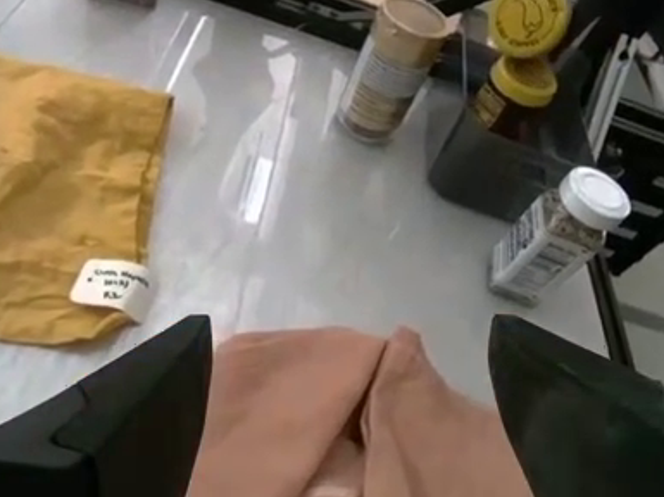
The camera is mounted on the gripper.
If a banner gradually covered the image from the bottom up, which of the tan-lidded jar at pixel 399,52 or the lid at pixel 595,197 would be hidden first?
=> the lid
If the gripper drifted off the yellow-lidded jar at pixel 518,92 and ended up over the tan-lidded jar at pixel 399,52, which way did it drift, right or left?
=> left
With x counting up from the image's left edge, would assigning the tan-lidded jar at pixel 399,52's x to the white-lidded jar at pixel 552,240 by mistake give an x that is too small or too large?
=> too small
